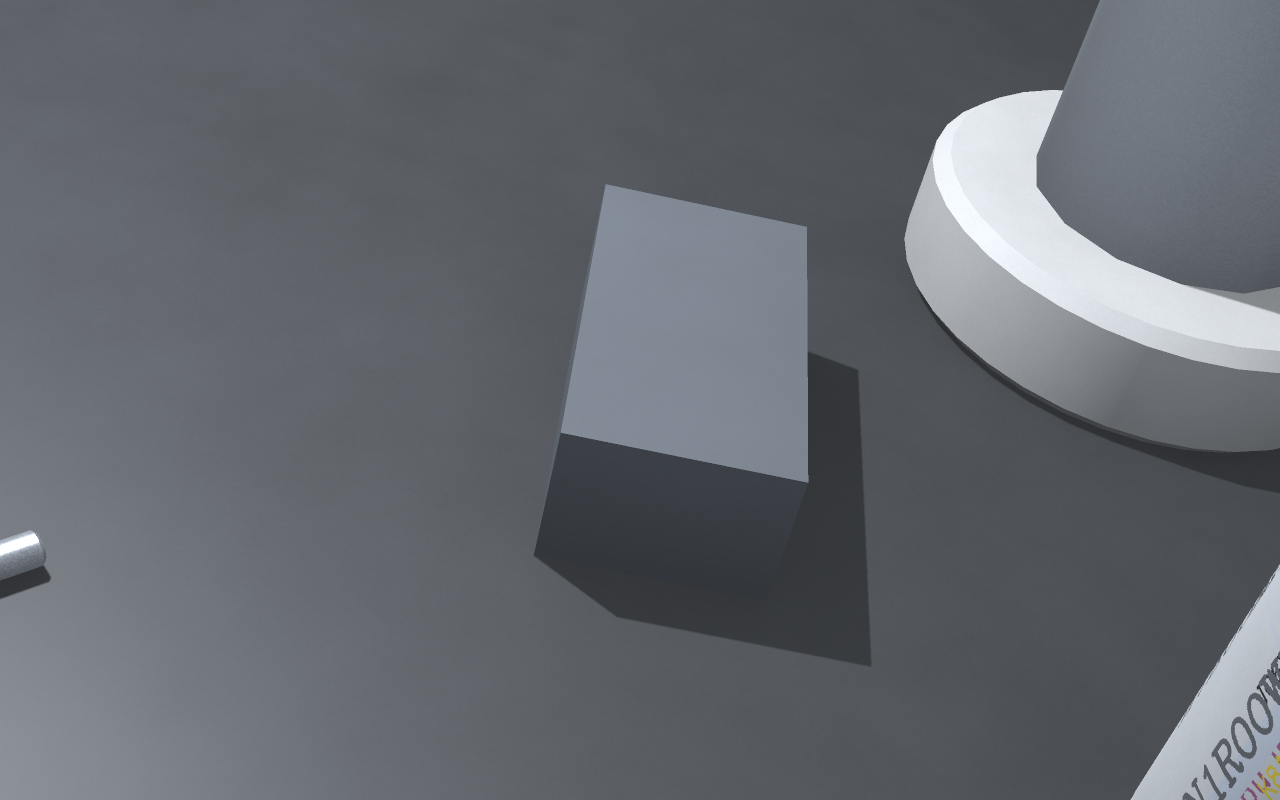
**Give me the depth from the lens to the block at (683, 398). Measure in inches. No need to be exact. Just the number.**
14

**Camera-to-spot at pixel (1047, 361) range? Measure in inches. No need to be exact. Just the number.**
17

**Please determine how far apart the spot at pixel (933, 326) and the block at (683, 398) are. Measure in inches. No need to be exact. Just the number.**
5

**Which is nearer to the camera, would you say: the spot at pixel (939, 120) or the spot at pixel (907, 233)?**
spot at pixel (907, 233)

